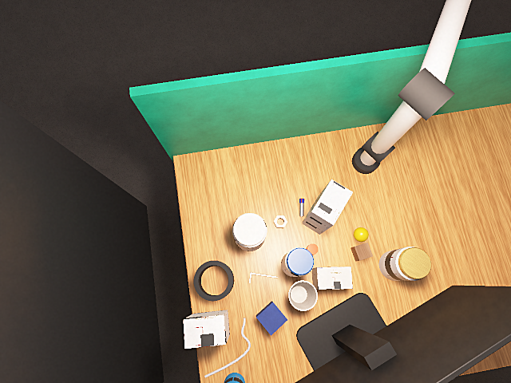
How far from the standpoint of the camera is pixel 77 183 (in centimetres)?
93.7

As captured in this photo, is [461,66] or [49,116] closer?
[461,66]

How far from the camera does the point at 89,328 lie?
0.877 m

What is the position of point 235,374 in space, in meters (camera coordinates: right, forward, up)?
(-0.050, 0.867, -0.448)

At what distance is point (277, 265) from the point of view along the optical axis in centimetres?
95.7

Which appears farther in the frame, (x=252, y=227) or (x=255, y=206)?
(x=255, y=206)

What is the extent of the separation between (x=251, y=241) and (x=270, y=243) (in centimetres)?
14.9

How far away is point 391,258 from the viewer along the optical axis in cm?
87.4

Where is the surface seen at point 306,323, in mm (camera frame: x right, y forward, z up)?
(133, 914, -341)

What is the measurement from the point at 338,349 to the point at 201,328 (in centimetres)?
36.6

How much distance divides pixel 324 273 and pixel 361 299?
0.470ft

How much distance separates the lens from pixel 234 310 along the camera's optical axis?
0.927m

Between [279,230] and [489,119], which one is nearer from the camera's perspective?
[279,230]

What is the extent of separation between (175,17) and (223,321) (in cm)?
164.8

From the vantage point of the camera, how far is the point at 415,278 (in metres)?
0.818

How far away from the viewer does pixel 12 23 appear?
1.837 metres

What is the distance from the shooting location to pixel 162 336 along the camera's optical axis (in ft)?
4.837
